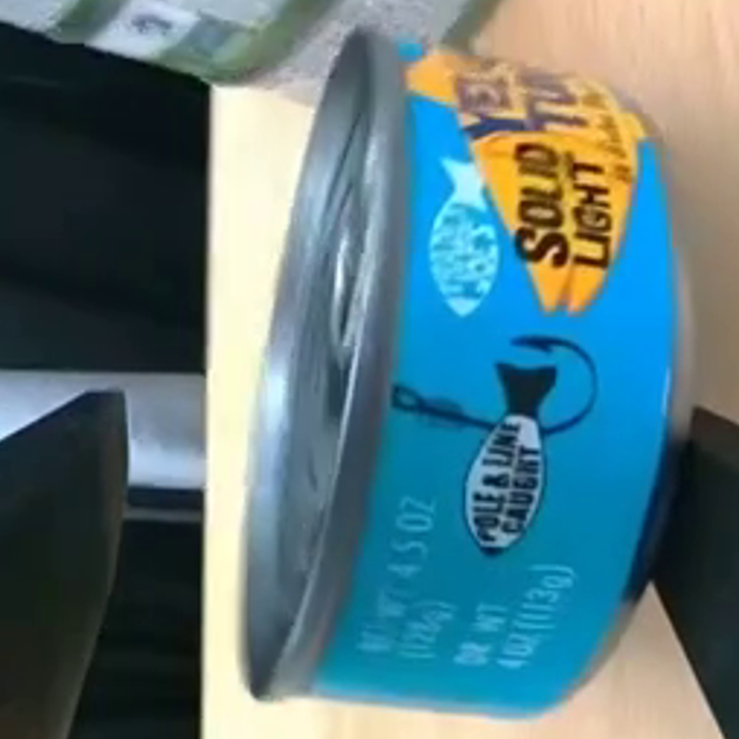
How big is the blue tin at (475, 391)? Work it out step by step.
Real size: about 7.0 cm
Edge pixels: (430, 708), (522, 69)
Size in pixels = sqrt((522 - 430)^2 + (708 - 69)^2) = 646 px
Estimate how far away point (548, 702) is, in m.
0.101
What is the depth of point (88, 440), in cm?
8.8
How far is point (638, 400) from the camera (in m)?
0.091
